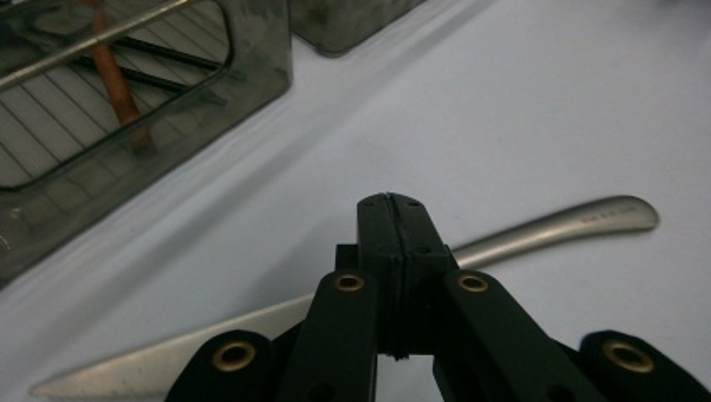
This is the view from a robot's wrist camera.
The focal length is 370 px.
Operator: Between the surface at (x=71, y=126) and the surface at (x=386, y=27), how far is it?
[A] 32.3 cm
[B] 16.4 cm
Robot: [B]
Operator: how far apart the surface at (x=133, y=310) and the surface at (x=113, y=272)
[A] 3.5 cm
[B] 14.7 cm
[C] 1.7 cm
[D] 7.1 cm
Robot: [C]
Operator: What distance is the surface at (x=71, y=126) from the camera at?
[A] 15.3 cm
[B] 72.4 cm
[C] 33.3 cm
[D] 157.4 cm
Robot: [A]
